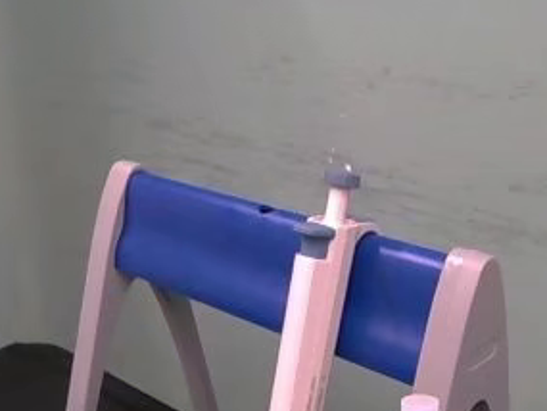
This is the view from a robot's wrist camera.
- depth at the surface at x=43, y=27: 123.7 cm
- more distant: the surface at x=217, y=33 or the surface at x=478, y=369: The surface at x=217, y=33
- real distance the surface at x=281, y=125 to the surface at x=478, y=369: 59.5 cm
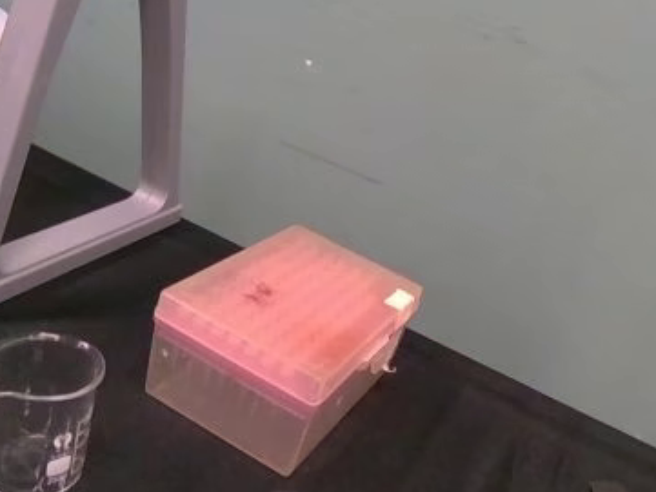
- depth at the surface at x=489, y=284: 70.6 cm
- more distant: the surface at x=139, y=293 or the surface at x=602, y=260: The surface at x=602, y=260
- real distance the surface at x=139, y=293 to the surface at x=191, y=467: 12.7 cm
